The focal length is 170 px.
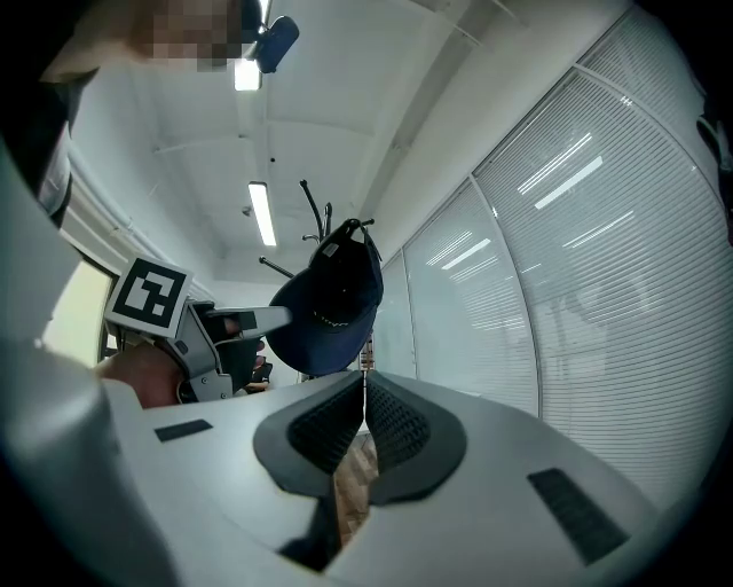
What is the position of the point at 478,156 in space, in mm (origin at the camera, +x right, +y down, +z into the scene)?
(803, -965, 941)

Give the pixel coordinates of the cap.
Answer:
(332, 299)

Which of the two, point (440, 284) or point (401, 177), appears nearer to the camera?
point (440, 284)

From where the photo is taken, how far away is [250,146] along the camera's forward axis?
146.7cm

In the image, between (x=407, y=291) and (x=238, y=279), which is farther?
(x=238, y=279)

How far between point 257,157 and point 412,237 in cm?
215.5

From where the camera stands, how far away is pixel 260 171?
180.8 centimetres

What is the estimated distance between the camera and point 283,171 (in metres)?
1.90

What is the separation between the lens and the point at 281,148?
1603 mm

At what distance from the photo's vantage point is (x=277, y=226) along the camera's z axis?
9.223 feet

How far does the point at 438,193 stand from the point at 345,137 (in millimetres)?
1262

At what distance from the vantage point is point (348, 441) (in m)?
0.08

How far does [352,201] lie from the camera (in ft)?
8.24

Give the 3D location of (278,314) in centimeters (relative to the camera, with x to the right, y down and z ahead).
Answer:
(-10.3, 2.9, 18.8)

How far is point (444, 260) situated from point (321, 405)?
1.44m

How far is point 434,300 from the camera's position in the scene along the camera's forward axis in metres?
1.41

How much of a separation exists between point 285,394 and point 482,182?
1.43 m

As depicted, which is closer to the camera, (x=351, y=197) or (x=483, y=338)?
(x=483, y=338)
